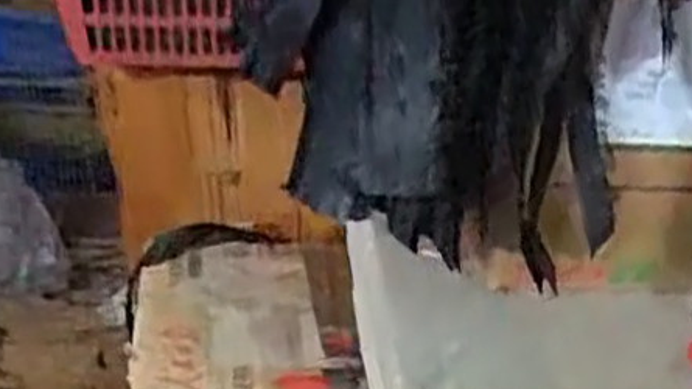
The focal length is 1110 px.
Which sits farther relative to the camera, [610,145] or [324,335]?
[324,335]

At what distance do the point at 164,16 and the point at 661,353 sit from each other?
62.3cm

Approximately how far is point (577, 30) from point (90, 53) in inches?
27.08

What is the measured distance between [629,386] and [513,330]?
89 mm

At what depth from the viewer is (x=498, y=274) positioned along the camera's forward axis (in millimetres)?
759

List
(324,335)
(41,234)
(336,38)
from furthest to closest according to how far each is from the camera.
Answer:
1. (41,234)
2. (324,335)
3. (336,38)

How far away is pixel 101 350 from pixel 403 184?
1.137 meters

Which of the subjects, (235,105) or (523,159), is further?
(235,105)

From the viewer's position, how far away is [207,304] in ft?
3.884

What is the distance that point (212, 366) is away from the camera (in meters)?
1.091

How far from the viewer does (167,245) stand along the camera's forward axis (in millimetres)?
1282

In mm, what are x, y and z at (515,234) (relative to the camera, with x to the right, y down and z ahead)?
(114, 27, 744)

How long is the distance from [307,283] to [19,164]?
0.701 meters

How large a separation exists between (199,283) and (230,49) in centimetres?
25.4

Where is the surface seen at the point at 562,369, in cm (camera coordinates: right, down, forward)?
(13.6, 11.0, 68.6)

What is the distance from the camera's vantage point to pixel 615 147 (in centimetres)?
71.1

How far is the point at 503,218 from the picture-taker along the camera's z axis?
73.8cm

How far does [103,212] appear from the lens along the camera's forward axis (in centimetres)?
176.5

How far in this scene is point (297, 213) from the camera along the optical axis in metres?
1.380

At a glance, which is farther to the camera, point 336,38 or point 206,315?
point 206,315

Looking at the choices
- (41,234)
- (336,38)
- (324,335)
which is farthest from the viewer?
(41,234)

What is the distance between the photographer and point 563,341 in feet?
2.358

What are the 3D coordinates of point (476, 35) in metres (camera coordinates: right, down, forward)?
(0.078, -0.095, 0.662)
